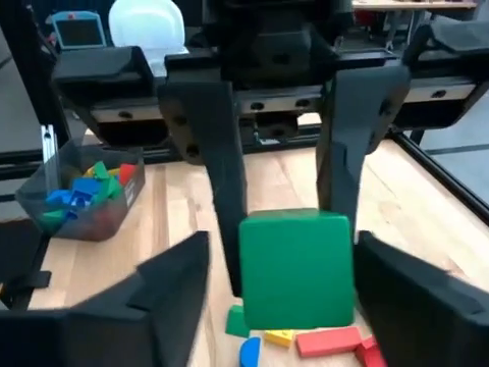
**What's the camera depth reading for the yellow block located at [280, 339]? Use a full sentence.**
The camera is 39.2 centimetres from the yellow block located at [280, 339].

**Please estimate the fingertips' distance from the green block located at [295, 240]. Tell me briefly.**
2.0 centimetres from the fingertips.

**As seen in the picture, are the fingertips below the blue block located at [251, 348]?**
No.

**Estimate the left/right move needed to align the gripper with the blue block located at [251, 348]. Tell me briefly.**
Looks like 1.2 centimetres to the left.

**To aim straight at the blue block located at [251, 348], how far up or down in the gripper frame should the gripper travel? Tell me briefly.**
A correction of 24.7 centimetres down.

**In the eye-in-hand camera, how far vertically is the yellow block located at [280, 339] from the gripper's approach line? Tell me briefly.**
Nudge it 25.3 centimetres down.

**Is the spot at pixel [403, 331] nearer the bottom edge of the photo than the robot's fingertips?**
Yes.

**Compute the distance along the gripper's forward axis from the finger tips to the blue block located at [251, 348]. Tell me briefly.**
18.9 centimetres ahead.

